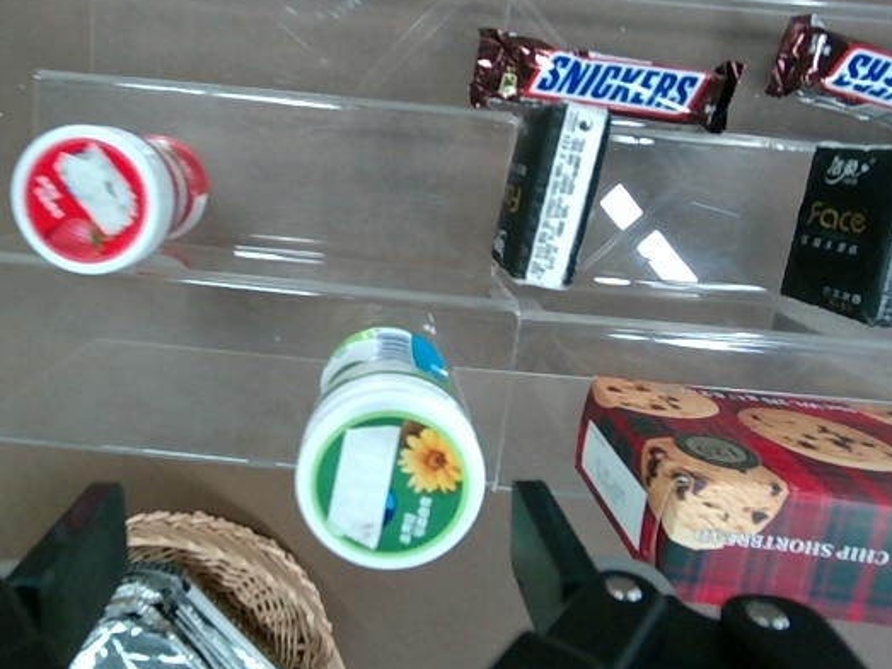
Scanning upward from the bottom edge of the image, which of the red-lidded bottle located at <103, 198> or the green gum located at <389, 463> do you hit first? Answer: The green gum
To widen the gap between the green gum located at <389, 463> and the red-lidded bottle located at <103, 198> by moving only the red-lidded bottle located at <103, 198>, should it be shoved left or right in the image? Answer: Left
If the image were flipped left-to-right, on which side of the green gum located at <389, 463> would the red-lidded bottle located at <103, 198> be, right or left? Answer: Right
